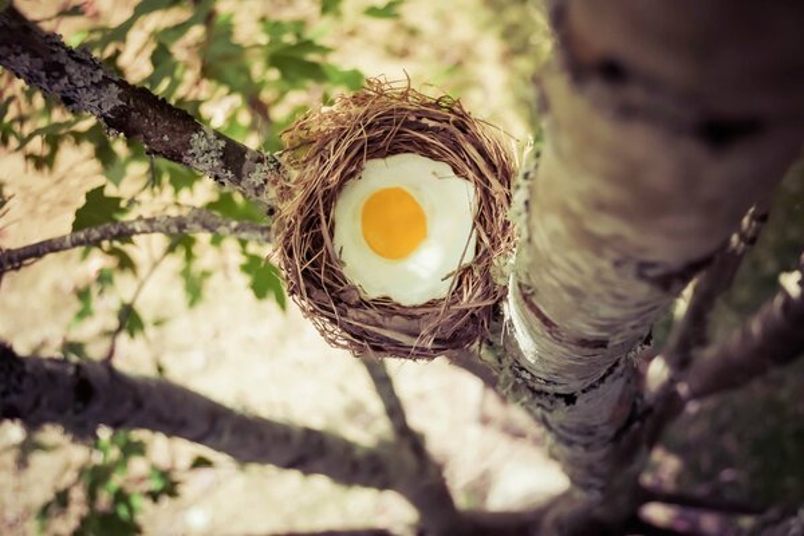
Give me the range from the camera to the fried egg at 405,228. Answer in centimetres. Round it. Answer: 53cm or so.
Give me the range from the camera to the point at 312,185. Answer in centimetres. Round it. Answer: 50cm or so.
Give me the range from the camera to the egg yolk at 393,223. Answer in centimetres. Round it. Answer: 53cm or so.
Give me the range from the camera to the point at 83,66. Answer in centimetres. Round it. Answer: 44cm or so.
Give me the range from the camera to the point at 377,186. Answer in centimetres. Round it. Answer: 53cm or so.
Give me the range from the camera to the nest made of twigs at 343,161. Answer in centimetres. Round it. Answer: 51cm or so.
